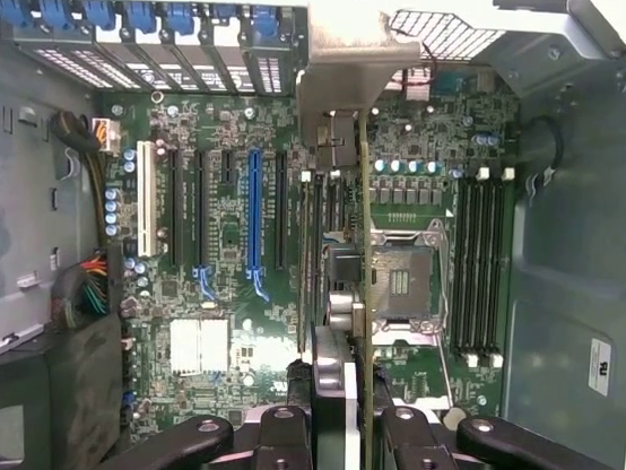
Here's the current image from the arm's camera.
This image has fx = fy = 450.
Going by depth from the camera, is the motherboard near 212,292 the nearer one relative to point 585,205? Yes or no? no
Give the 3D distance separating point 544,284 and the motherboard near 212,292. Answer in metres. That's roughly 0.245m.
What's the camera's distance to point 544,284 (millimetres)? I'd say 313mm.
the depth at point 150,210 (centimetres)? Roughly 33.5cm.
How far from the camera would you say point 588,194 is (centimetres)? Estimated at 26.2cm.
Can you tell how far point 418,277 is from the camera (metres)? 0.355m, roughly.
